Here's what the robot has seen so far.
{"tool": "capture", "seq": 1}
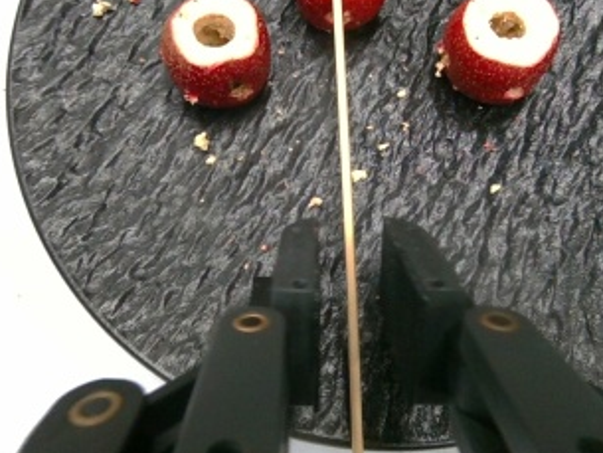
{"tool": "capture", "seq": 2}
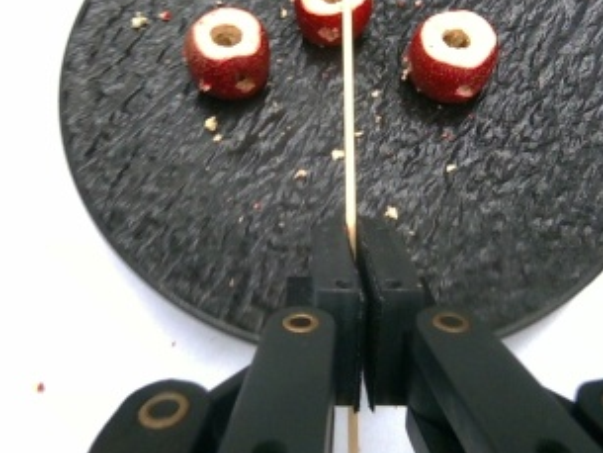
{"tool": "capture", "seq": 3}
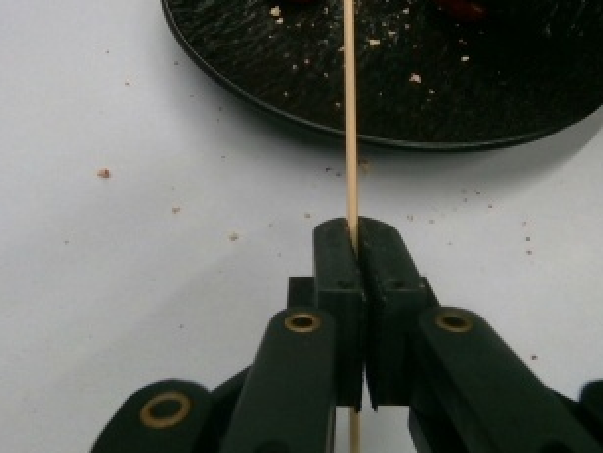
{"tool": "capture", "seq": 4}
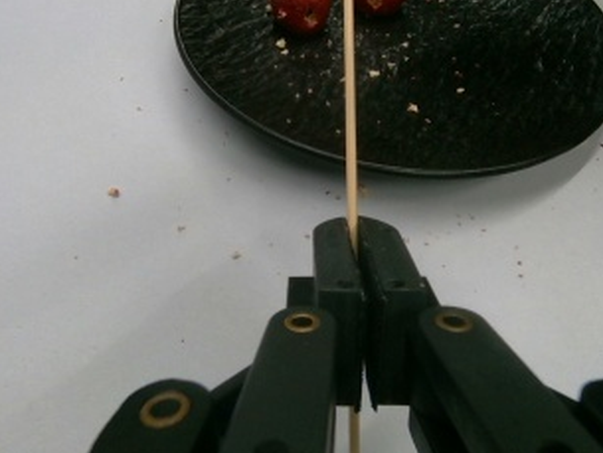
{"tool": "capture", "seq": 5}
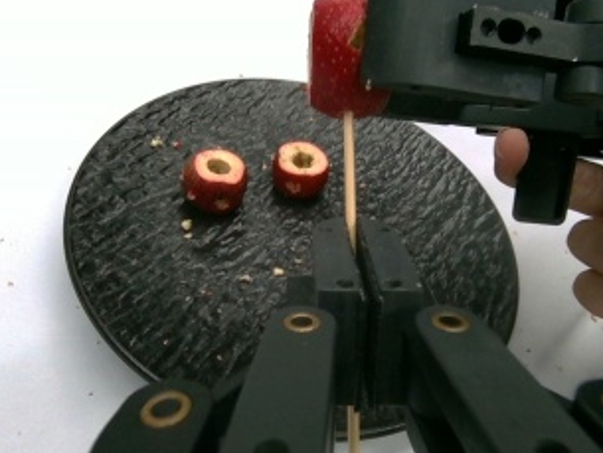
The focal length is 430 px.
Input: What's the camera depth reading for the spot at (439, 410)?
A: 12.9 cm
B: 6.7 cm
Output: B
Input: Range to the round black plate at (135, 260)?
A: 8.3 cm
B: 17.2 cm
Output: B
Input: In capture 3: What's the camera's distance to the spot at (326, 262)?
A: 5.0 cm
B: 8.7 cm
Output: B
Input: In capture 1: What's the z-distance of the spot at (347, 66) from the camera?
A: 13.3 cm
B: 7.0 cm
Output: A
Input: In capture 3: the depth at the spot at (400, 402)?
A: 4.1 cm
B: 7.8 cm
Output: B
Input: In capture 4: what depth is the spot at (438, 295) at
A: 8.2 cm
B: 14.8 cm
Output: B
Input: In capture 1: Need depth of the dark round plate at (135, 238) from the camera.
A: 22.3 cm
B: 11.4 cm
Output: B
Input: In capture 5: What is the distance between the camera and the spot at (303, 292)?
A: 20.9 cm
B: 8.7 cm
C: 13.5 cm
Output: B
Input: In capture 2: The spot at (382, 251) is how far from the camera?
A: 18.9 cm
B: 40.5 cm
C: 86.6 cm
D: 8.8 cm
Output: D
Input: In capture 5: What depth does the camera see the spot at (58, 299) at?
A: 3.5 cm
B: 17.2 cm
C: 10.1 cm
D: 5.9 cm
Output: B
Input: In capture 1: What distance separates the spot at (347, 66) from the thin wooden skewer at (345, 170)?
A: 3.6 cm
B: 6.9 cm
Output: A
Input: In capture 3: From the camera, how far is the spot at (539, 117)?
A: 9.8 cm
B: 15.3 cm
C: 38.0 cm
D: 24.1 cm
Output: B
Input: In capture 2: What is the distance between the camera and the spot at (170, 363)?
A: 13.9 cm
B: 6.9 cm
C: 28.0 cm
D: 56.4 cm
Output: A
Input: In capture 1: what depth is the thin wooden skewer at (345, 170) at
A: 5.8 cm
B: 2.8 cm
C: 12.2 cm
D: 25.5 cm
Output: C
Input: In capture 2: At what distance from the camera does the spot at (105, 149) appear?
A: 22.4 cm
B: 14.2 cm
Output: B
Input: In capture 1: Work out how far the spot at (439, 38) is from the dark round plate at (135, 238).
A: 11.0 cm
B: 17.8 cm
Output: A
